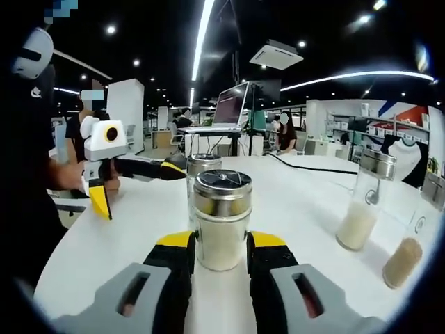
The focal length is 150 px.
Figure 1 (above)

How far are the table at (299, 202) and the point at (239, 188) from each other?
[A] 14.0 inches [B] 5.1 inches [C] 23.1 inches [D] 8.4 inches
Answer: D
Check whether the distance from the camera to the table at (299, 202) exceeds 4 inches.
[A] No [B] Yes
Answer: B
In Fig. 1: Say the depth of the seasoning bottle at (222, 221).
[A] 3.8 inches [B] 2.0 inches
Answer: A
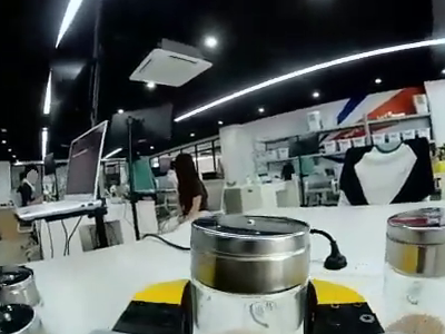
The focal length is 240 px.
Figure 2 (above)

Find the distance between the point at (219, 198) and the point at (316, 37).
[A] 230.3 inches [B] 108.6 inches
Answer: B
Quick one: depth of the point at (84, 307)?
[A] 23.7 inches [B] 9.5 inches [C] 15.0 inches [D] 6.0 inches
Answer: B
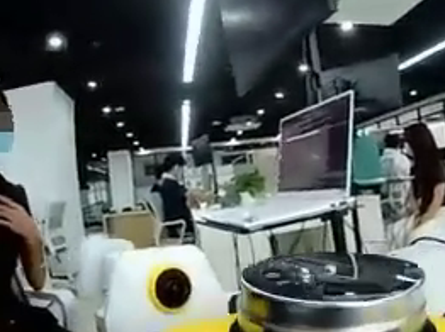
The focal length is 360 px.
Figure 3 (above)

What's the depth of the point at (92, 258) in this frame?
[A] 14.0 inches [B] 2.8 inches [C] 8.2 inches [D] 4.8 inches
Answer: C
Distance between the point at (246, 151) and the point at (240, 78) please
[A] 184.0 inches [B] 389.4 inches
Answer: A
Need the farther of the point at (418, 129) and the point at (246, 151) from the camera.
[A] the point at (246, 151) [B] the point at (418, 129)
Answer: A
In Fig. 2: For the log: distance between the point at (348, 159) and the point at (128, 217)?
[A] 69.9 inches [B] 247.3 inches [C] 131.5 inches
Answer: A
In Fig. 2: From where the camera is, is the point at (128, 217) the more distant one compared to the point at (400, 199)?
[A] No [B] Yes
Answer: B
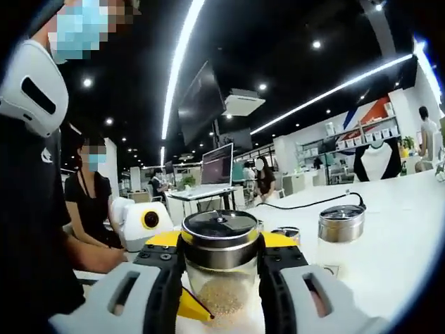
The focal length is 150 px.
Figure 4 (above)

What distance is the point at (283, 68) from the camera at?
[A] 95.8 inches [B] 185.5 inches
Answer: A
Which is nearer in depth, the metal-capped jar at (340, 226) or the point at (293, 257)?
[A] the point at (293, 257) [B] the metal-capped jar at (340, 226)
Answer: A
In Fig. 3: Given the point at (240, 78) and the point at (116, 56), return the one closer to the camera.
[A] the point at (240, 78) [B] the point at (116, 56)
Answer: A
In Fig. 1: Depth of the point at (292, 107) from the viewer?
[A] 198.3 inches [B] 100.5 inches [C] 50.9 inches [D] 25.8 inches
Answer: A
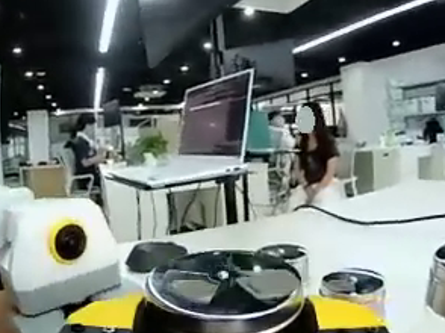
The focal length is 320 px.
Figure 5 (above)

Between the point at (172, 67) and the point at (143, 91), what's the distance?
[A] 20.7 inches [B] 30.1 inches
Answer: B
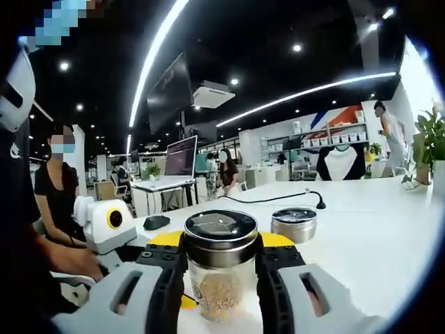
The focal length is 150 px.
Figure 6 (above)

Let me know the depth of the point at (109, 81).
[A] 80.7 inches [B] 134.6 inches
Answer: A
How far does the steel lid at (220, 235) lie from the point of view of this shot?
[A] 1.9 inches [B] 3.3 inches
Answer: B
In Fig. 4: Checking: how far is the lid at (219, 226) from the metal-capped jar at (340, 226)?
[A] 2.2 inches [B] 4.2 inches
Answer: B
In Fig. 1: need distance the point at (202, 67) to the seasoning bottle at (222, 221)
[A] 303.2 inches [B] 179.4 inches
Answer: B
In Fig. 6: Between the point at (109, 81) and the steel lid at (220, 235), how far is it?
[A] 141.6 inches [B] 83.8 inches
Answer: A
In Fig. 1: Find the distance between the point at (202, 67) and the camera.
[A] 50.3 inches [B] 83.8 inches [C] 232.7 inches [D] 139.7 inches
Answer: D
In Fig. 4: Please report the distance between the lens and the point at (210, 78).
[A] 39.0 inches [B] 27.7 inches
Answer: B
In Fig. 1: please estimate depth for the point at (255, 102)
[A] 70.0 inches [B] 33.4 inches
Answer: A
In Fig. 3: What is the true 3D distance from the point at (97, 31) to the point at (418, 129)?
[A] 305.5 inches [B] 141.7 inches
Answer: B
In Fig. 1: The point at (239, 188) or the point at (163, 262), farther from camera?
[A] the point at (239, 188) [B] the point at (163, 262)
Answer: A
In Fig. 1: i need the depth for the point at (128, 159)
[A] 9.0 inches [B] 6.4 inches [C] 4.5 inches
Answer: A
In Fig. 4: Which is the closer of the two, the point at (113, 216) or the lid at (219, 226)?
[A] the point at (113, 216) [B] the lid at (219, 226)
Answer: B
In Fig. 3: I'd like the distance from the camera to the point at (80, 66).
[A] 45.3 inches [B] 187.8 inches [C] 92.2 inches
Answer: B
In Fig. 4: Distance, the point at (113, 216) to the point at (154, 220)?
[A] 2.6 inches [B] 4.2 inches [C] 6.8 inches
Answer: A
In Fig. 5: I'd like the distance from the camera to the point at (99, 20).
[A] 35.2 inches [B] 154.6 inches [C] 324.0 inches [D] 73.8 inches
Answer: B
